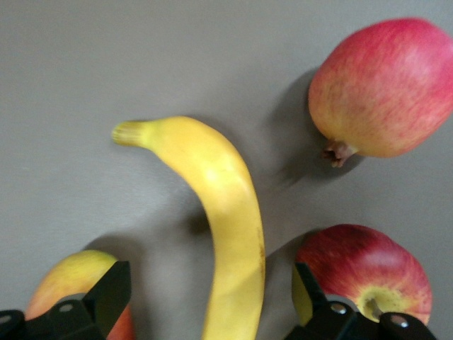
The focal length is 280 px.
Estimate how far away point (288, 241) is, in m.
0.204
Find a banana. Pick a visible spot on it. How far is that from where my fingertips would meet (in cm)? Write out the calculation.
Where the fingertips would meet: at (211, 276), depth ≈ 16.4 cm
Banana: at (194, 149), depth ≈ 16.6 cm
Ahead = object depth − fingertip depth = 16.6 − 16.4 = 0.2 cm
Right of the fingertips ≈ -1.0 cm
Down from the fingertips ≈ -7.7 cm
Straight-line distance = √(ahead² + right² + down²) = √(0.2² + (-1.0)² + (-7.7)²) = 7.8 cm
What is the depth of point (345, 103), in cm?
14.2
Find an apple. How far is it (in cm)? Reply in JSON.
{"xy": [356, 263], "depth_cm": 14.1}
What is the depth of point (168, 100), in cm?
19.9
